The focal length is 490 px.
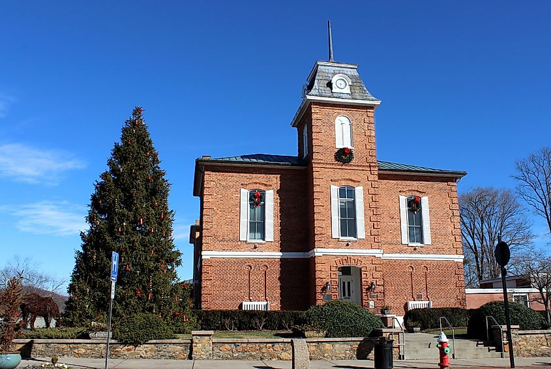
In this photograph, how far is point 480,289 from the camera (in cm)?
2689

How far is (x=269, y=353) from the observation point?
15.0m

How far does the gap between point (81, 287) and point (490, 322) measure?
48.8ft

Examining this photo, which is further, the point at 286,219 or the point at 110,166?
the point at 286,219

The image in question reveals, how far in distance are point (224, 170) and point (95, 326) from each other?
10.2 metres

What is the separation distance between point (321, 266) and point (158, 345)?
31.2ft

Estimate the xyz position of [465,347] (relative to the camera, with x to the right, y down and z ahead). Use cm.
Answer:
(651, 556, 1683)

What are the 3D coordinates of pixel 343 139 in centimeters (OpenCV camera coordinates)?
(338, -224, 2431)

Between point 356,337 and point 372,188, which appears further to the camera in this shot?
point 372,188

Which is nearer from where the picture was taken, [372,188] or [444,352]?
[444,352]

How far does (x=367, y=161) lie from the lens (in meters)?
24.2

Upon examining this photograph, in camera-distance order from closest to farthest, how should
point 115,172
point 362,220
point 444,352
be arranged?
1. point 444,352
2. point 115,172
3. point 362,220

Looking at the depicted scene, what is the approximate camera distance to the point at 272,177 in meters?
24.4

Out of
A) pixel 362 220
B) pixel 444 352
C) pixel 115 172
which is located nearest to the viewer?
pixel 444 352

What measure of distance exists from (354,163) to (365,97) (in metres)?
3.59

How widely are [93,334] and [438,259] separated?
17.1 metres

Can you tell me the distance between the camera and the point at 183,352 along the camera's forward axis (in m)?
14.7

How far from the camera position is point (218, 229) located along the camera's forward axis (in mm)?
23266

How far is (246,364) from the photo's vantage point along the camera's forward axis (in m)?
14.0

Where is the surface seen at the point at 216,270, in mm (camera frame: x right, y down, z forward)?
(-2715, 3997, 22781)

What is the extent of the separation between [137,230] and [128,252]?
1.00m

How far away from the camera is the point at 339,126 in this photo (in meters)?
24.4

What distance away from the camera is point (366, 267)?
898 inches
